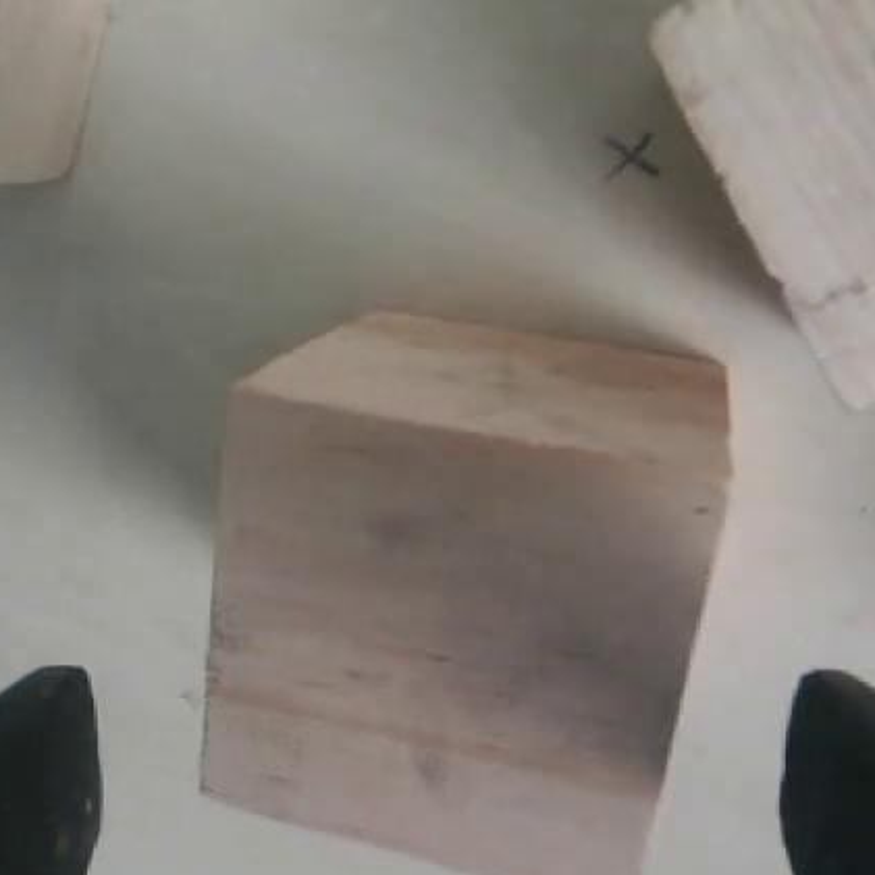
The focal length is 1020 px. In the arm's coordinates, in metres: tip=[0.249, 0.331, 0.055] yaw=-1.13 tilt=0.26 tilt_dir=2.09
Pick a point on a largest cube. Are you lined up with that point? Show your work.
Largest cube: at (472, 514)
Spot straight below the gripper: (449, 697)
Offset right in the picture ≈ 0.002 m
Offset up in the picture ≈ 0.025 m
Picture right, in the arm's axes = (cos(yaw), sin(yaw)) = (cos(-1.13), sin(-1.13)) = (0.427, -0.904)
Picture up, in the arm's axes = (-sin(yaw), cos(yaw)) = (0.904, 0.427)
Move = offset right × picture right + offset up × picture up = 0.002 × (0.427, -0.904) + 0.025 × (0.904, 0.427) = (0.023, 0.009) m
Target = tip + move = (0.249, 0.331) + (0.023, 0.009) = (0.272, 0.340) m
Length of the move = √(0.023² + 0.009²) = 0.025 m
Lined up (within 0.02 m)? 0.025 ≥ 0.02, so no
